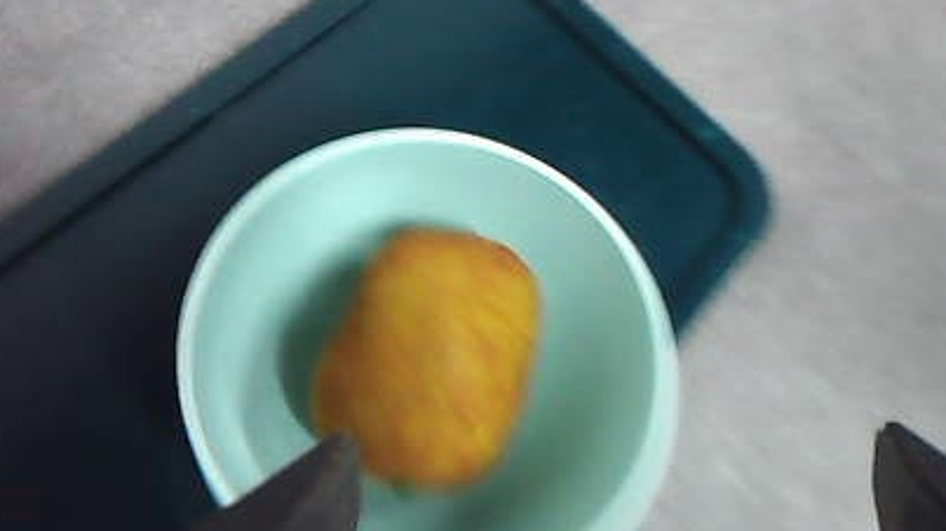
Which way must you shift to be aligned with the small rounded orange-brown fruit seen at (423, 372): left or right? Left, that's it.
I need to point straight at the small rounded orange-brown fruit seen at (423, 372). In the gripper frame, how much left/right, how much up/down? Move the gripper 5.2 cm left and 6.6 cm down.
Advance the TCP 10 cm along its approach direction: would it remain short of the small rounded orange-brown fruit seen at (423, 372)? yes
